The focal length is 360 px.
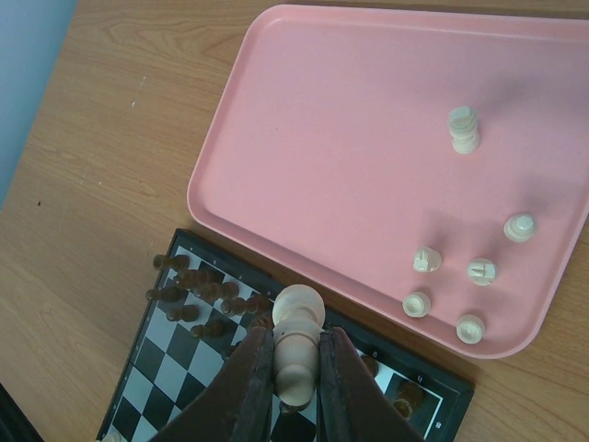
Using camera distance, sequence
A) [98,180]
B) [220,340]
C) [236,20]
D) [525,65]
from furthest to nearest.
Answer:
[98,180], [236,20], [220,340], [525,65]

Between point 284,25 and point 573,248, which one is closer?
point 573,248

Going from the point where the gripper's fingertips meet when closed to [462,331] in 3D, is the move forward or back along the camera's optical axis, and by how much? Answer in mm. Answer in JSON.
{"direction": "forward", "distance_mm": 116}

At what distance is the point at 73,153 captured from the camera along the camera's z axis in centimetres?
48.5

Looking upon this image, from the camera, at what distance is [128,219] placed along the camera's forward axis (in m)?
0.412

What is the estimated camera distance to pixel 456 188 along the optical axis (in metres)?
0.252

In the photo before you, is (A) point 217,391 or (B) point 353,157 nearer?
(A) point 217,391

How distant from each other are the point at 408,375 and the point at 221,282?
0.169m

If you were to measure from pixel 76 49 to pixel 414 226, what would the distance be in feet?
1.788

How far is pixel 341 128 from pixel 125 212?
27.1 cm

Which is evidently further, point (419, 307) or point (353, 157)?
point (353, 157)

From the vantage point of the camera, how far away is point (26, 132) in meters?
0.601

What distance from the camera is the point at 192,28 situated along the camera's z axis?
40.9 centimetres

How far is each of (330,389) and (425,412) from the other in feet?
0.671

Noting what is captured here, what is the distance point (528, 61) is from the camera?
241mm

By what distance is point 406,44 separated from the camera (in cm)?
28.4

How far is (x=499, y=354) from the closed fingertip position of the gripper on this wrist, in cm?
17.9

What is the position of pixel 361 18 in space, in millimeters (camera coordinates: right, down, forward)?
(56, -170, 302)

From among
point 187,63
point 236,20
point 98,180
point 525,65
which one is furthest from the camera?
point 98,180

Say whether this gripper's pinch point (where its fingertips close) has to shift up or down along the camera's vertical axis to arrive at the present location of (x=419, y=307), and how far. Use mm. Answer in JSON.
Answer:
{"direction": "down", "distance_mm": 20}

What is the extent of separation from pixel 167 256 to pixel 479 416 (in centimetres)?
27.5

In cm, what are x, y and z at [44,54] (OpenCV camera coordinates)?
(-41.1, -27.2, 58.6)

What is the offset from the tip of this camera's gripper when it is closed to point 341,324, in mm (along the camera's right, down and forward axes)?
(33, 42, 169)

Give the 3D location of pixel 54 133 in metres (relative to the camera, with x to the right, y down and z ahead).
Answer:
(-0.347, -0.125, 0.515)

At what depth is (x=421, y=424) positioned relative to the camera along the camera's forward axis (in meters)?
0.228

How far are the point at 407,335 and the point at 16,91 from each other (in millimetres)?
679

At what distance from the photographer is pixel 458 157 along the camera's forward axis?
0.254m
